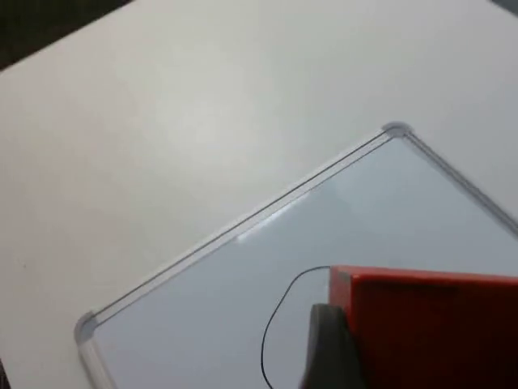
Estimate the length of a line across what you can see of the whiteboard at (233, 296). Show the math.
True span ≈ 39.9 cm
Endpoints: (84, 363), (477, 189)
Apparent span = √((477 - 84)² + (363 - 189)²) = 430 px
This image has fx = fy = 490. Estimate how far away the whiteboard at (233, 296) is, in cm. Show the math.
Distance from the camera = focal length × true span / apparent span = 490 × 39.9 / 430 = 45.5 cm
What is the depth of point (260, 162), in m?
0.538
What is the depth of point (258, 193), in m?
0.517
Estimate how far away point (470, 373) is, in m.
0.100
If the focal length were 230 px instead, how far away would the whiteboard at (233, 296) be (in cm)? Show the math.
Distance from the camera = focal length × true span / apparent span = 230 × 39.9 / 430 = 21.3 cm
